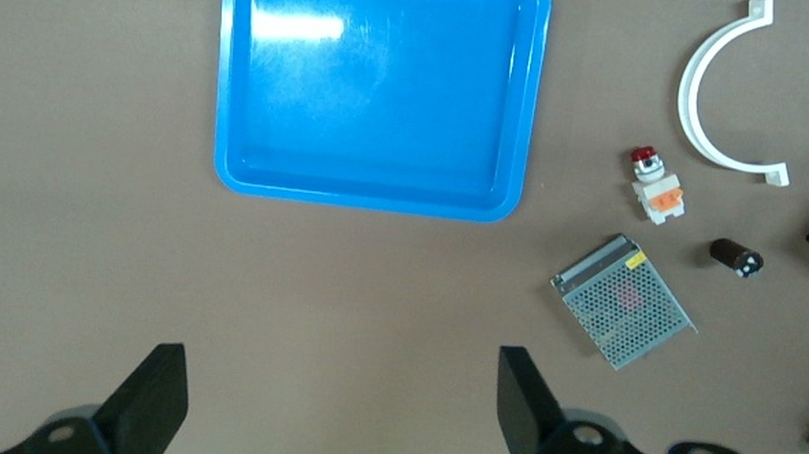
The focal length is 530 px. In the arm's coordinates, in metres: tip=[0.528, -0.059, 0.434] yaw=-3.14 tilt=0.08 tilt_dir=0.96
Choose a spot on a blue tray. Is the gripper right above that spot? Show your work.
Blue tray: at (381, 73)
Going straight down, the gripper lands at: (383, 171)
Offset right in the image ≈ -0.001 m
Offset up in the image ≈ 0.109 m
Image right, in the arm's axes = (cos(yaw), sin(yaw)) = (cos(-3.14), sin(-3.14)) = (-1.000, -0.002)
Image up, in the arm's axes = (-sin(yaw), cos(yaw)) = (0.002, -1.000)
Move = offset right · image right + offset up · image up = -0.001 · (-1.000, -0.002) + 0.109 · (0.002, -1.000) = (0.001, -0.109) m
Target = tip + move = (0.528, -0.059) + (0.001, -0.109) = (0.529, -0.168) m
Length of the move = √(0.001² + (-0.109)²) = 0.109 m
Lined up (within 0.02 m)? 0.109 ≥ 0.02, so no
